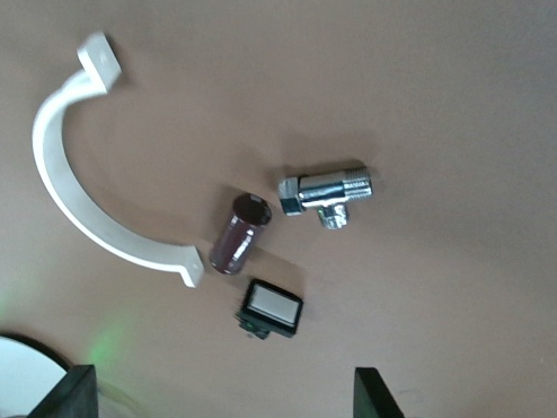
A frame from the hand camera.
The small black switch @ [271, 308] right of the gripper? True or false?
True
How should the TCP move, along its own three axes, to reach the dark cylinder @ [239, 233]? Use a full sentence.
In the end effector's own frame, reaching the dark cylinder @ [239, 233] takes a move of 0.1 centimetres to the right, 4.4 centimetres up and 14.6 centimetres forward.
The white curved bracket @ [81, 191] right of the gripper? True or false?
False
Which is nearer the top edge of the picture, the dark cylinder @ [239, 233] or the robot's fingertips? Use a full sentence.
The dark cylinder @ [239, 233] is closer to the top edge than the robot's fingertips.
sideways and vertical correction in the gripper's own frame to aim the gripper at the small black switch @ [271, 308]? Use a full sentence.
To center the small black switch @ [271, 308] on the tool axis, the gripper moves 2.5 centimetres to the right and 2.4 centimetres down.
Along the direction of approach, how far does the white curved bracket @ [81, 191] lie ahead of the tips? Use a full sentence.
Looking down the gripper's axis, the fingertips are behind the white curved bracket @ [81, 191] by 19.3 centimetres.
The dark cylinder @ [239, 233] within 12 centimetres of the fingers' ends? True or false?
False
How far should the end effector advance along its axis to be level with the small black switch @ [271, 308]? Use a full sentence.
The remaining forward travel before the fingers are even with the small black switch @ [271, 308] is 19.6 centimetres.
